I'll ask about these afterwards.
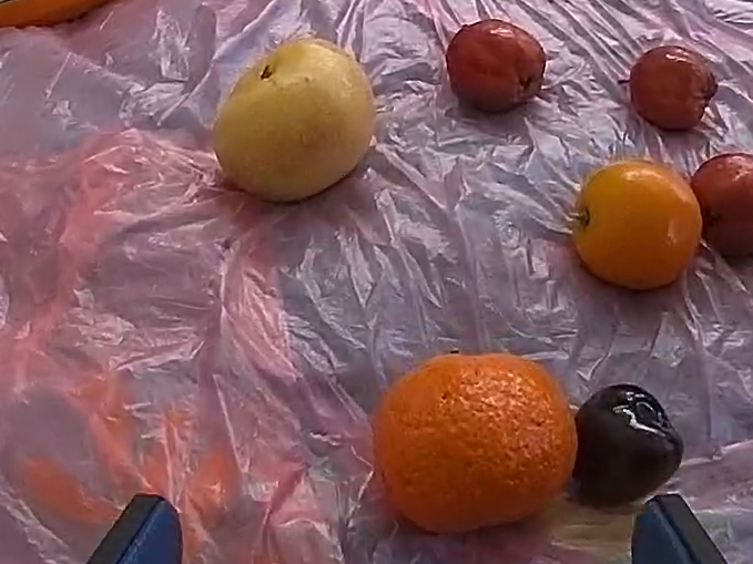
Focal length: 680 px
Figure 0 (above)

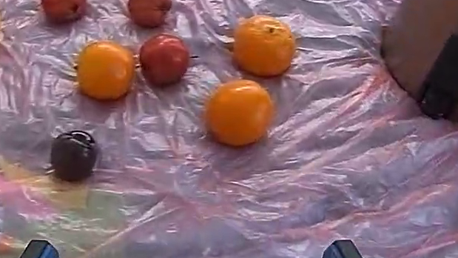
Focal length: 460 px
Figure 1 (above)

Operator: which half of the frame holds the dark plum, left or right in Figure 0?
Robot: Right
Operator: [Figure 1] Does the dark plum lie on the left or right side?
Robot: Left
